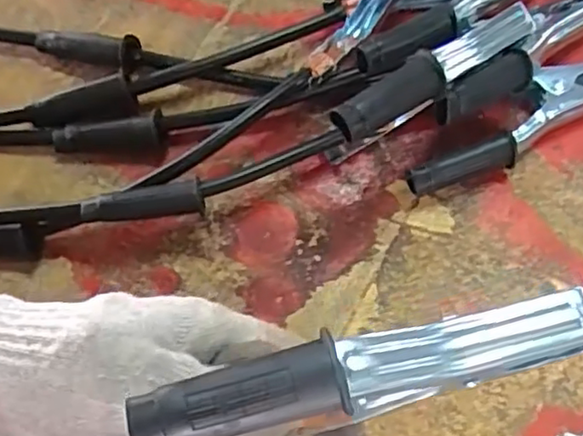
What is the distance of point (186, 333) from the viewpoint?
0.23 m

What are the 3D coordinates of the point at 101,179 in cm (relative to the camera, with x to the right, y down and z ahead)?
(-10.9, -2.1, 38.2)

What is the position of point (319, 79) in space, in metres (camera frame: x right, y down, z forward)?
(0.018, -0.079, 0.372)

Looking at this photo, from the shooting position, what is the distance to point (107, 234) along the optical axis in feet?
1.20

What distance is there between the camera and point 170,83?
1.294 ft

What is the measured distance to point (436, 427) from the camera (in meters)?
0.31

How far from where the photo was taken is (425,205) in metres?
0.36

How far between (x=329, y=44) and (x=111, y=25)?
0.485ft

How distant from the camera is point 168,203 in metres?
0.34

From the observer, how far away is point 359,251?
35.1 centimetres

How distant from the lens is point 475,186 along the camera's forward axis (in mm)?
365

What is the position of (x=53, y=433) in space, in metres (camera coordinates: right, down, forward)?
(-0.084, 0.077, 0.226)

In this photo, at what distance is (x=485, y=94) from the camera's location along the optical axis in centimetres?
34.7
